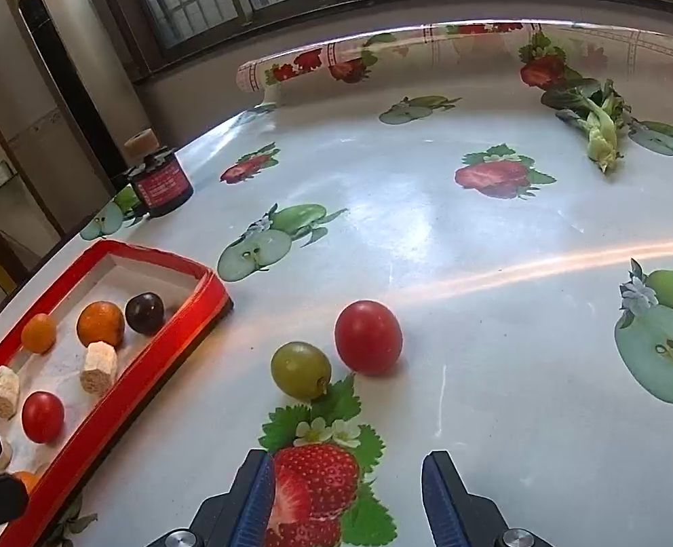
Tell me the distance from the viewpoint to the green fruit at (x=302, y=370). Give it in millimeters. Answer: approximately 177 millimeters
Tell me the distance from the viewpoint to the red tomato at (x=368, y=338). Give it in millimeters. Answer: approximately 173 millimeters
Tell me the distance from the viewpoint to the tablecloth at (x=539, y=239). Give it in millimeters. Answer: approximately 227 millimeters
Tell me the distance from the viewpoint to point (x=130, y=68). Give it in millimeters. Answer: approximately 1794 millimeters
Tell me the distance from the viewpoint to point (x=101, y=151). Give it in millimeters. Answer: approximately 1715 millimeters
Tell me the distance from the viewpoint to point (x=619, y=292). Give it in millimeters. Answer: approximately 181 millimeters
